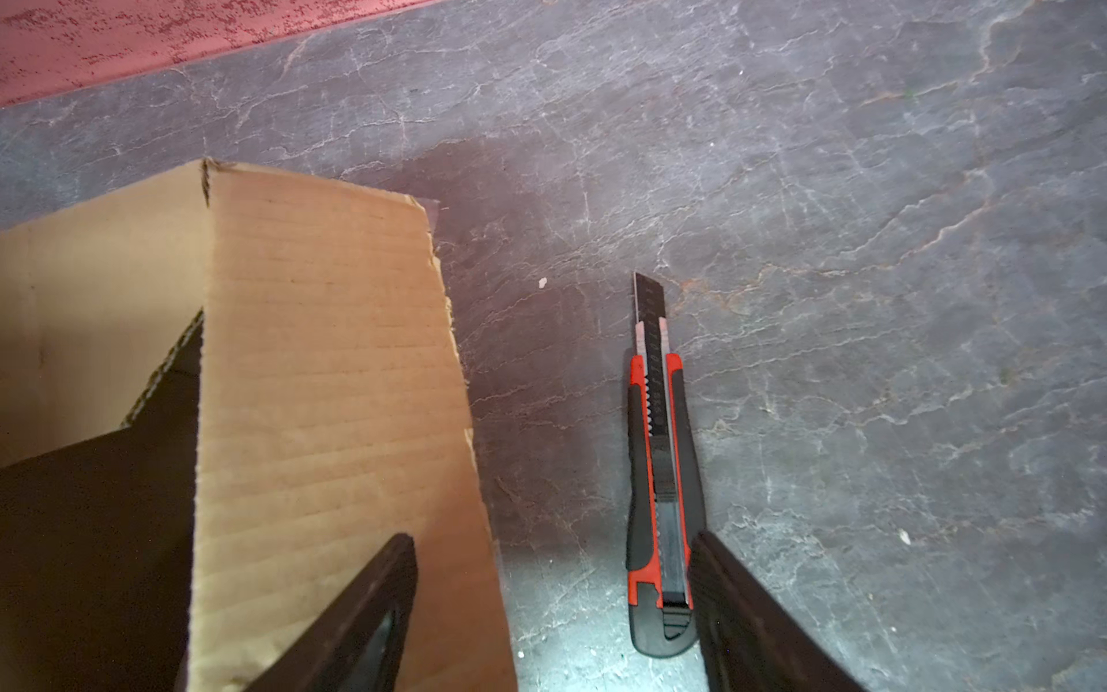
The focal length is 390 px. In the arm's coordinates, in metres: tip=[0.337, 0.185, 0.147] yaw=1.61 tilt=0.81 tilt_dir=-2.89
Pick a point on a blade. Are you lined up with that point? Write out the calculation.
Blade: pixel (651, 335)
Going straight down, the gripper lands at: (593, 510)
Gap right in the image ~ 0.039 m
Gap up in the image ~ 0.093 m
Image right, in the arm's axes = (cos(yaw), sin(yaw)) = (cos(1.61), sin(1.61)) = (-0.039, 0.999)
Image up, in the arm's axes = (-sin(yaw), cos(yaw)) = (-0.999, -0.039)
Move = gap right * image right + gap up * image up = 0.039 * (-0.039, 0.999) + 0.093 * (-0.999, -0.039) = (-0.094, 0.035) m
Goal = tip + move = (0.337, 0.185) + (-0.094, 0.035) = (0.243, 0.220) m
Distance to move = sqrt((-0.094)**2 + 0.035**2) = 0.100 m
Lined up (within 0.02 m)? 0.100 >= 0.02, so no
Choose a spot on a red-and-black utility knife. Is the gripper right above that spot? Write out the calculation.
Red-and-black utility knife: pixel (666, 500)
Going straight down, the gripper lands at: (593, 510)
Gap right in the image ~ 0.039 m
Gap up in the image ~ 0.005 m
Image right, in the arm's axes = (cos(yaw), sin(yaw)) = (cos(1.61), sin(1.61)) = (-0.039, 0.999)
Image up, in the arm's axes = (-sin(yaw), cos(yaw)) = (-0.999, -0.039)
Move = gap right * image right + gap up * image up = 0.039 * (-0.039, 0.999) + 0.005 * (-0.999, -0.039) = (-0.007, 0.039) m
Goal = tip + move = (0.337, 0.185) + (-0.007, 0.039) = (0.330, 0.224) m
Distance to move = sqrt((-0.007)**2 + 0.039**2) = 0.040 m
Lined up (within 0.02 m)? 0.040 >= 0.02, so no
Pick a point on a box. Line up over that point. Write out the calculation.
Box: pixel (290, 260)
Going straight down, the gripper lands at: (593, 510)
Gap right in the image ~ -0.069 m
Gap up in the image ~ 0.072 m
Image right, in the arm's axes = (cos(yaw), sin(yaw)) = (cos(1.61), sin(1.61)) = (-0.039, 0.999)
Image up, in the arm's axes = (-sin(yaw), cos(yaw)) = (-0.999, -0.039)
Move = gap right * image right + gap up * image up = -0.069 * (-0.039, 0.999) + 0.072 * (-0.999, -0.039) = (-0.069, -0.072) m
Goal = tip + move = (0.337, 0.185) + (-0.069, -0.072) = (0.268, 0.113) m
Distance to move = sqrt((-0.069)**2 + (-0.072)**2) = 0.100 m
Lined up before moving (within 0.02 m)? 0.100 >= 0.02, so no
